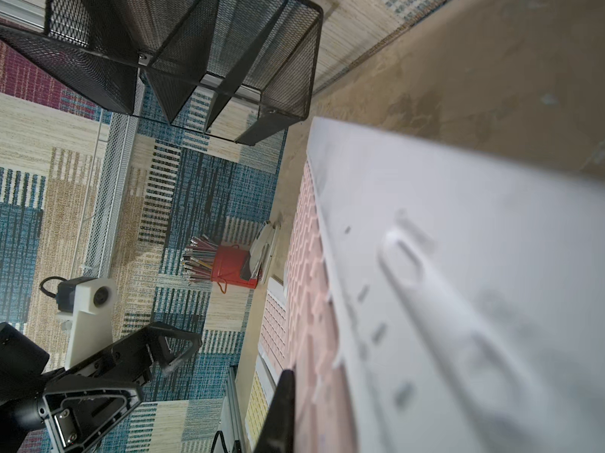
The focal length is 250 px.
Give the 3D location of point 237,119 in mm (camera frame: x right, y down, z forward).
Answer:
(-178, -270, 685)

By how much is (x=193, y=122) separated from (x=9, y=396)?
0.569 metres

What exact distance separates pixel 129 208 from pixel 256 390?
508 millimetres

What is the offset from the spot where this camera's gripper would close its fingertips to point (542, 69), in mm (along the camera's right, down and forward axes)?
(156, -145, 72)

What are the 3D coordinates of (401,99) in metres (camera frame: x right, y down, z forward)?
(0.109, -0.131, 0.284)

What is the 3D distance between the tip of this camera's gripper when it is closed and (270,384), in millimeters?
463

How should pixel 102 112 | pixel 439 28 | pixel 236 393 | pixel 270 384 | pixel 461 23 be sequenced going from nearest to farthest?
pixel 461 23 < pixel 439 28 < pixel 270 384 < pixel 102 112 < pixel 236 393

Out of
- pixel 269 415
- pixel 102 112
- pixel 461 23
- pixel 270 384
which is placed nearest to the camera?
pixel 269 415

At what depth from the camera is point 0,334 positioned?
258 millimetres

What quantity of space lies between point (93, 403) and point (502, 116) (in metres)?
0.413

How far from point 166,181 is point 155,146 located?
83 mm

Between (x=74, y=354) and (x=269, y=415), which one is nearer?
(x=269, y=415)

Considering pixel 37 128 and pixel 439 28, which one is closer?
pixel 439 28

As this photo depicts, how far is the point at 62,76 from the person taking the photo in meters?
0.310

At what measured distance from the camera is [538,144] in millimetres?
163

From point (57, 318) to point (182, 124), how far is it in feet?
1.766

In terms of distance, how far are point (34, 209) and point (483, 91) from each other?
0.824m

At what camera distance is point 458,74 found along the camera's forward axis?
0.727 ft

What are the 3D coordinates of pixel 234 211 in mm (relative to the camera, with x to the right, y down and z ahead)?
(-196, -39, 727)

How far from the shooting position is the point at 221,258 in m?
0.650

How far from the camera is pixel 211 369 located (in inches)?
31.02

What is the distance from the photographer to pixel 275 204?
0.649 meters

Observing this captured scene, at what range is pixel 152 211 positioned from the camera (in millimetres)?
649

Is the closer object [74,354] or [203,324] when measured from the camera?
[74,354]

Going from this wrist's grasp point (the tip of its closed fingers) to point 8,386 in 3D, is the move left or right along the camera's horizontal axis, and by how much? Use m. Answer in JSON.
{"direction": "left", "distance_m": 0.306}

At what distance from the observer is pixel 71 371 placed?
0.260m

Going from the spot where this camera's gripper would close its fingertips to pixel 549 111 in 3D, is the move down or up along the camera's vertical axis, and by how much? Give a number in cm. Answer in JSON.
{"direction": "up", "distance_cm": 11.6}
